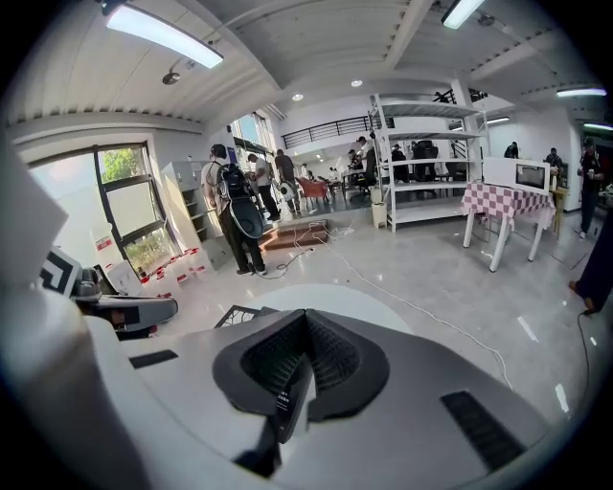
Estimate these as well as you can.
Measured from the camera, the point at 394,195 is 1.75m away.
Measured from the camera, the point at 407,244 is 1.58m away.
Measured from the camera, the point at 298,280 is 1.48m away.
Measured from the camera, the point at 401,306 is 0.90m away.
